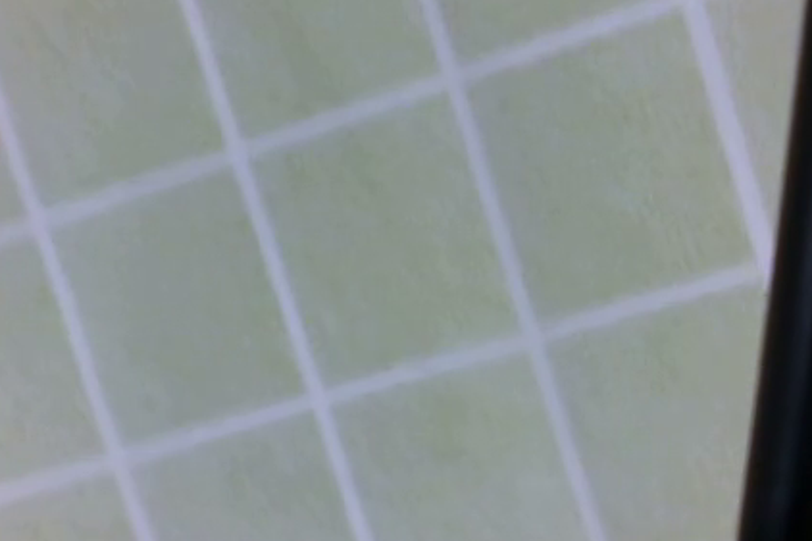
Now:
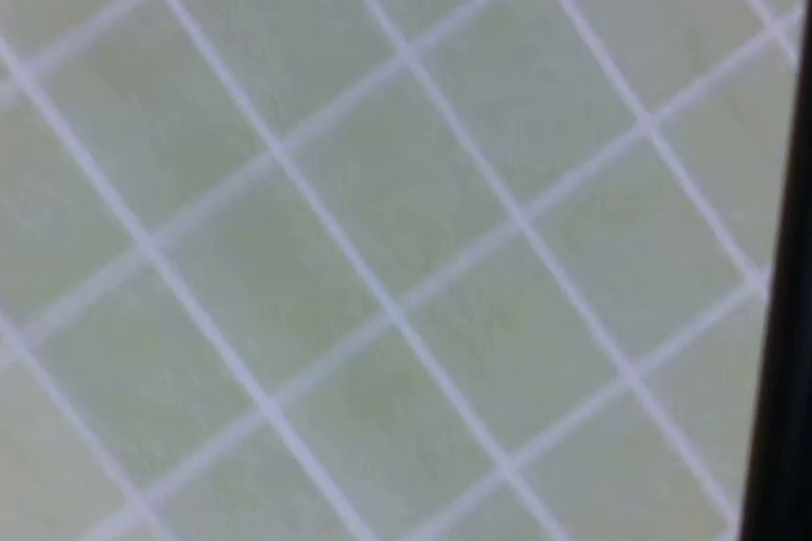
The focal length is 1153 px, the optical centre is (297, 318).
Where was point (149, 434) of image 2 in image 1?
[582, 261]
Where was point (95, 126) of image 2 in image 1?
out of view
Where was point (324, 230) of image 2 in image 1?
out of view
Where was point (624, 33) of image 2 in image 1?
out of view
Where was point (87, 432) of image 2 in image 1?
[499, 231]
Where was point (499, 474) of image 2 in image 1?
out of view
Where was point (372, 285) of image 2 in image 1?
out of view
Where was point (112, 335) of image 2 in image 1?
[581, 108]
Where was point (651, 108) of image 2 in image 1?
out of view
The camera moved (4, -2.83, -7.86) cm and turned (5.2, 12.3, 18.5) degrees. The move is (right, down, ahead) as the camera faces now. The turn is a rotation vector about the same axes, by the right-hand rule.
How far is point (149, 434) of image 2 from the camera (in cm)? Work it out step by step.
Same point in image 1: (582, 261)
Lens distortion: small
Corrected for the turn = (582, 261) rotated by (-5.2, -12.3, -18.5) degrees = (317, 319)
Shift in x = 317 - 149 = 168 px
Pixels from centre = 317 - 297 = 20 px
Depth = (focal length * move right - pixels from centre * move ahead) / shift = (1153 * 4 - 20 * (-7.86)) / 168 = (4612 - (-157.2)) / 168 = 4769.2 / 168 = 28.4 cm
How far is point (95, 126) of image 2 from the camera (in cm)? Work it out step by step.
Same point in image 1: out of view, so can't triangulate
Depth: about 27.9 cm
